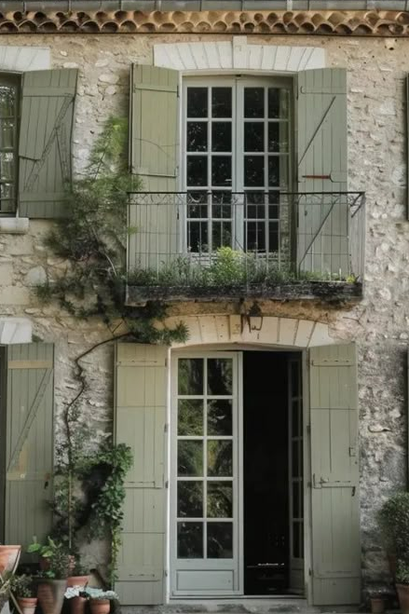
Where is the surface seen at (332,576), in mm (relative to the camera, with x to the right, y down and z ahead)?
(1073, 2264, 11041)

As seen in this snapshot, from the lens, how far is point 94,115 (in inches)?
453

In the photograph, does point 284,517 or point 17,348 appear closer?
point 17,348

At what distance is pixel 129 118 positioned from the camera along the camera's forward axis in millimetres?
11439

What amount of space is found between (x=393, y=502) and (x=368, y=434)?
2.26 feet

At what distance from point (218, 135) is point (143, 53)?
38.3 inches

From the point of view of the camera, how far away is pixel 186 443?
1149 centimetres

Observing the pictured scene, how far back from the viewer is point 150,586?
10962mm

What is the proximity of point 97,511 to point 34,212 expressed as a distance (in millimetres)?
2594

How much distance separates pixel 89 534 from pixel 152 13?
449 centimetres

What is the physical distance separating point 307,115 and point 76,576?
173 inches

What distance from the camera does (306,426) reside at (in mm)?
11272

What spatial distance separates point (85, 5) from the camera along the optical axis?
37.2ft

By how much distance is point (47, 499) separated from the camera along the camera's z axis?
11.0 metres

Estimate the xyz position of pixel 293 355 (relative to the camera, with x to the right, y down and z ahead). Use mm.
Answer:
(812, 445, 12055)

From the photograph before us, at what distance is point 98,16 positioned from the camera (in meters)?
11.4

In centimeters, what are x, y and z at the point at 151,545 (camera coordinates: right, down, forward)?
(-44, 200, 1101)

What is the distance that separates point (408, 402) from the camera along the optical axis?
11.2 metres

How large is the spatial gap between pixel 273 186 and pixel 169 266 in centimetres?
130

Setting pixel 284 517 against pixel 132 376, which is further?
pixel 284 517

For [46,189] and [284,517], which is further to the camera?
[284,517]
